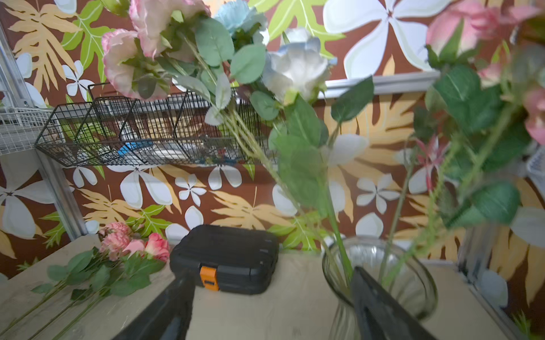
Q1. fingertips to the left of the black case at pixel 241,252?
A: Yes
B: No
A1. B

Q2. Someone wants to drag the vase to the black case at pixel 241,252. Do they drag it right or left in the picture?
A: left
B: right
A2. A

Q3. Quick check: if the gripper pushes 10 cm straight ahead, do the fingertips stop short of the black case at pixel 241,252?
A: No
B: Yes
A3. B

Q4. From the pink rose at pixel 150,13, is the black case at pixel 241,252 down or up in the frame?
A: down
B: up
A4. A

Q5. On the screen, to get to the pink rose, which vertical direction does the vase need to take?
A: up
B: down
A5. A

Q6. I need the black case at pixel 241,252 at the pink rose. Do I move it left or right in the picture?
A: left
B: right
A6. A

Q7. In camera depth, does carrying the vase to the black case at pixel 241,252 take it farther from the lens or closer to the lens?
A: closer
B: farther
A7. B

